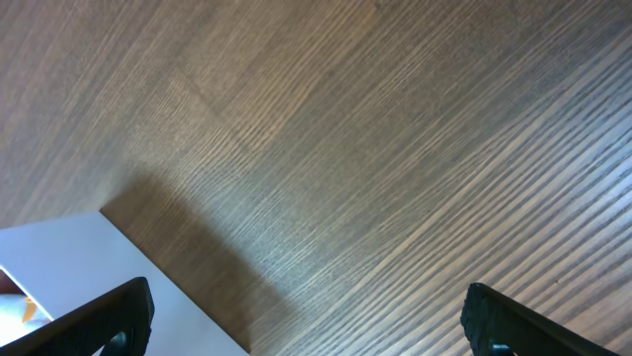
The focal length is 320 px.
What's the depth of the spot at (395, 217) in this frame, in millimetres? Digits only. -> 225
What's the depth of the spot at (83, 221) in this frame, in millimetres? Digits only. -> 269
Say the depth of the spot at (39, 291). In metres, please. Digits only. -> 0.199
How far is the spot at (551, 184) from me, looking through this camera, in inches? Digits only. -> 7.9
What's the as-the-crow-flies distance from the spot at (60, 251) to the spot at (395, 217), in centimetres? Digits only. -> 24.4
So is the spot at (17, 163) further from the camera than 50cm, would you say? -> no
